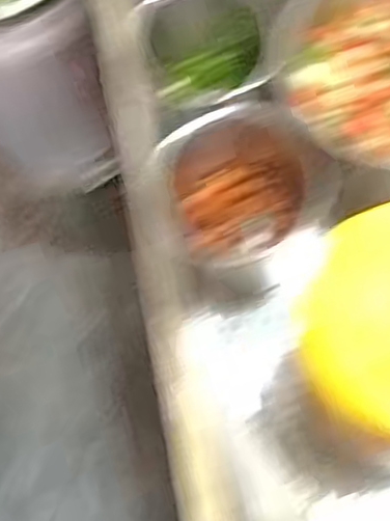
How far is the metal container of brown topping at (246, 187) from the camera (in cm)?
51.5
